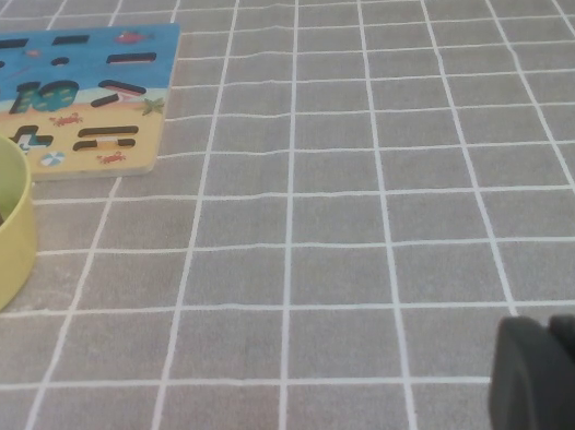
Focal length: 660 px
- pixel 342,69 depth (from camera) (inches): 18
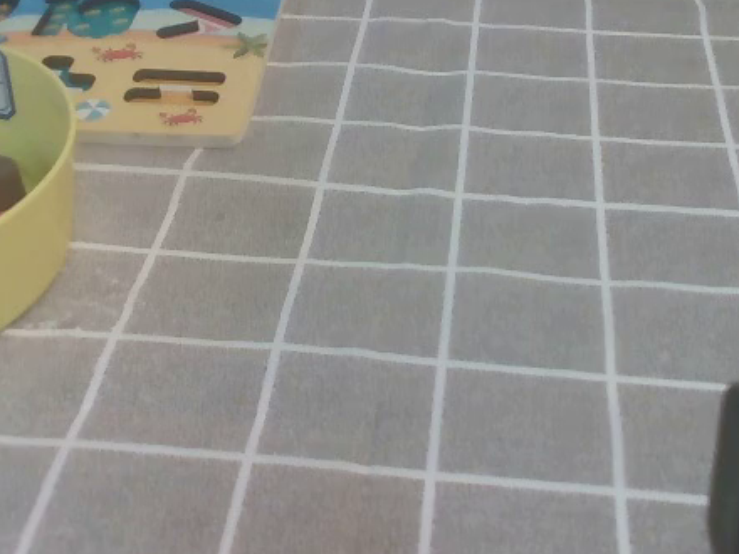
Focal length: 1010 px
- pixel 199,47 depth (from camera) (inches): 17
